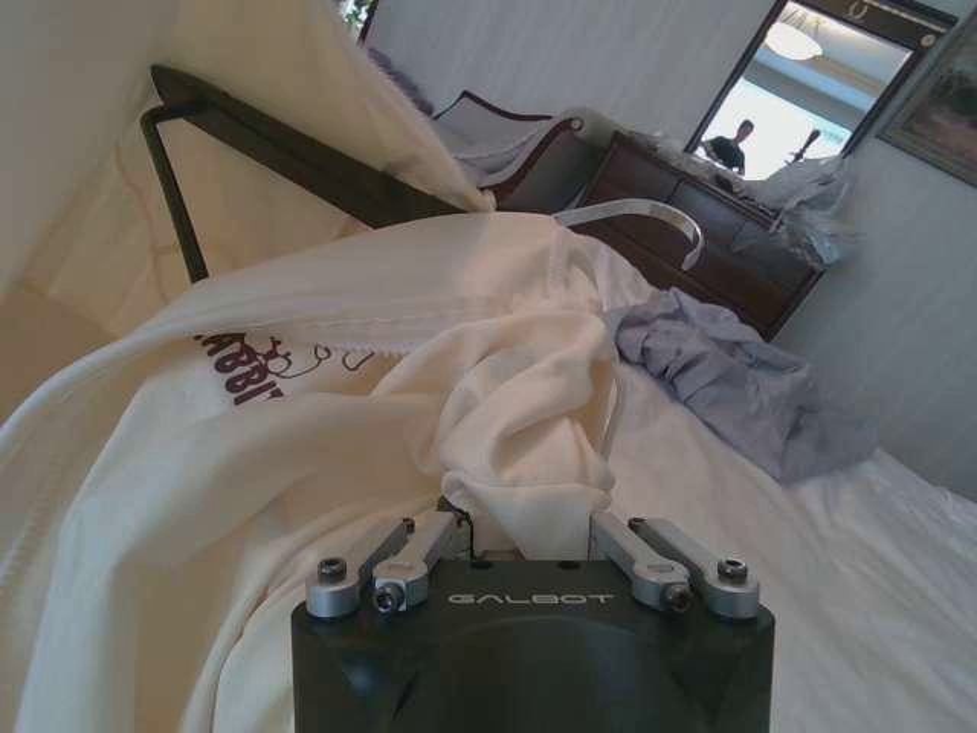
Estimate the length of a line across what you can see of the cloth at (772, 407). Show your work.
Real size ≈ 45.9 cm
Endpoints: (644, 304), (845, 466)
Apparent size = √((845 − 644)² + (466 − 304)²) = 258 px
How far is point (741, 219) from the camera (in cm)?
259.9
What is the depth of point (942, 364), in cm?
268.5
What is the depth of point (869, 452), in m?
1.171
